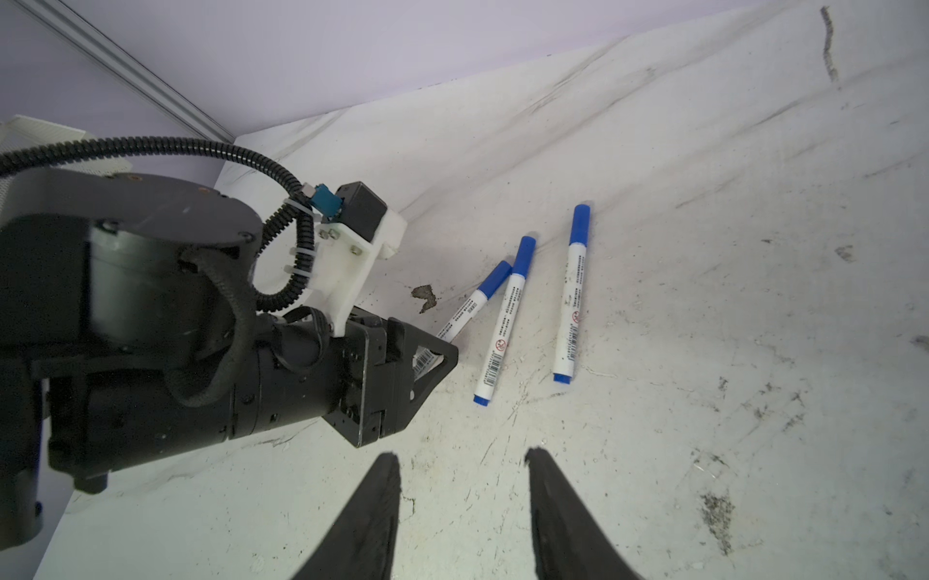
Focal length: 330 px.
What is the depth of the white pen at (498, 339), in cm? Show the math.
Actual size ≈ 14.0 cm
Endpoints: (479, 404), (531, 237)
Apparent size = √((531 - 479)² + (404 - 237)²) = 175 px
Depth = focal length × actual size / apparent size = 330 × 14.0 / 175 = 26.4 cm
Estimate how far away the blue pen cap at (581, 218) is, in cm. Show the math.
Actual size ≈ 3.2 cm
Endpoints: (578, 242), (583, 204)
Apparent size = √((583 - 578)² + (242 - 204)²) = 38 px
Depth = focal length × actual size / apparent size = 330 × 3.2 / 38 = 27.8 cm
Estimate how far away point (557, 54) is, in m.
0.356
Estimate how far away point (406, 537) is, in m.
0.256
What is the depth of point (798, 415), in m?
0.187
